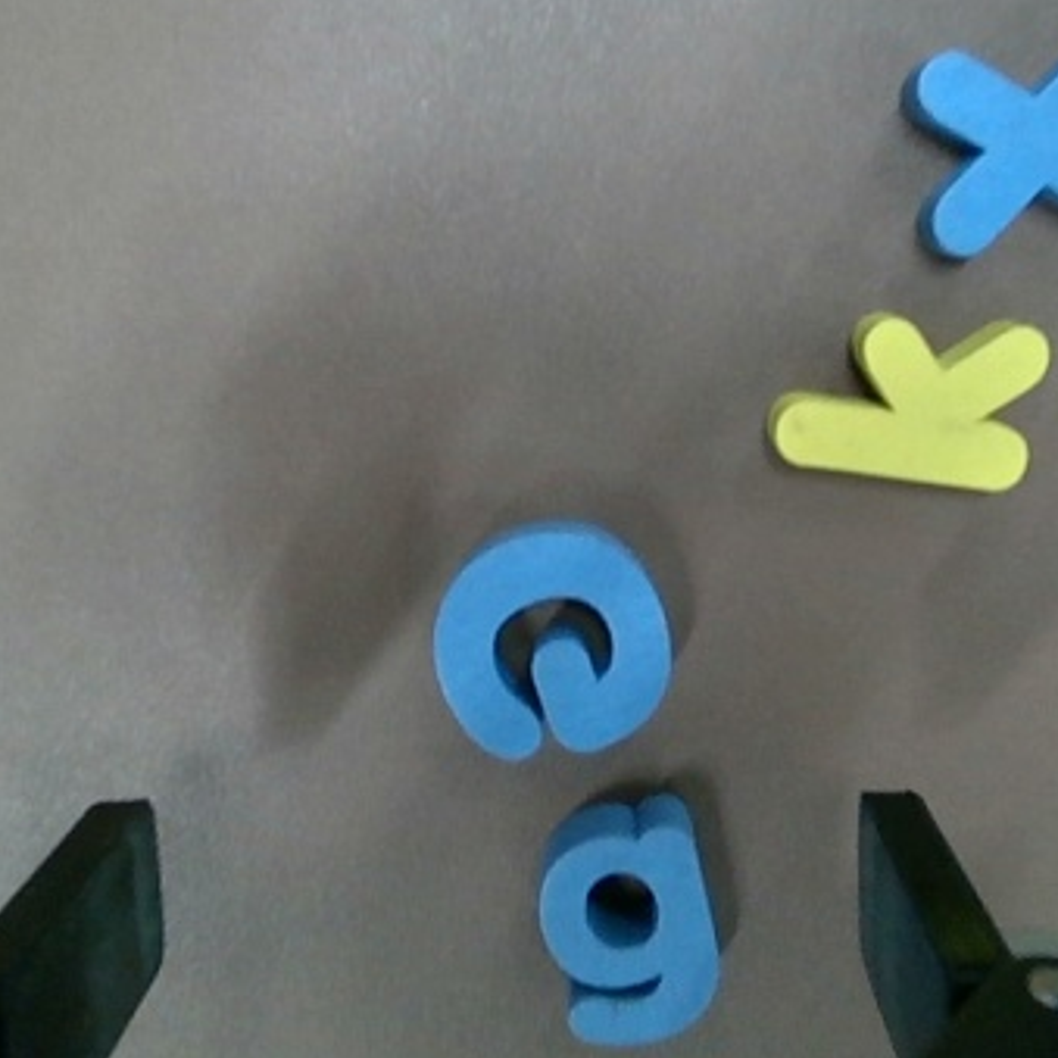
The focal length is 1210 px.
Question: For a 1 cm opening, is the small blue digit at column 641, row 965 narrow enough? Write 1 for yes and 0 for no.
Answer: 0

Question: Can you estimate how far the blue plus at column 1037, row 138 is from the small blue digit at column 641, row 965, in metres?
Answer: 0.12 m

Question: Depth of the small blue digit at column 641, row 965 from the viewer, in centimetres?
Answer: 17 cm

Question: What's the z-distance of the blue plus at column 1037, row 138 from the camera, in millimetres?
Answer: 151 mm

